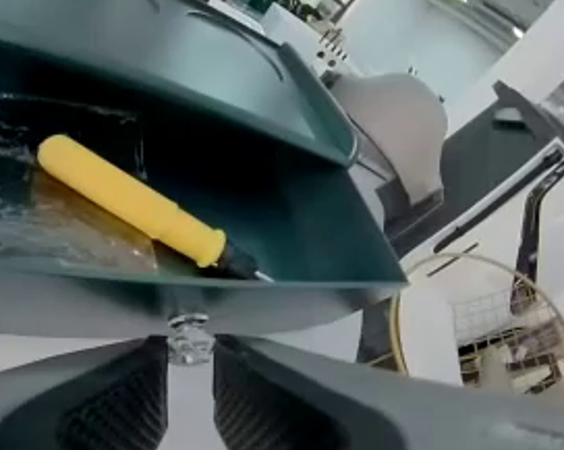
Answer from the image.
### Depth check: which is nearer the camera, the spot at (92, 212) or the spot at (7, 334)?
The spot at (7, 334)

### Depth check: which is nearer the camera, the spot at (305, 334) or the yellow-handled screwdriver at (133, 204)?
The yellow-handled screwdriver at (133, 204)

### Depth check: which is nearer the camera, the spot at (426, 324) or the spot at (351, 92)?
The spot at (426, 324)

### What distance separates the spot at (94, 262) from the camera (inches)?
4.5 inches

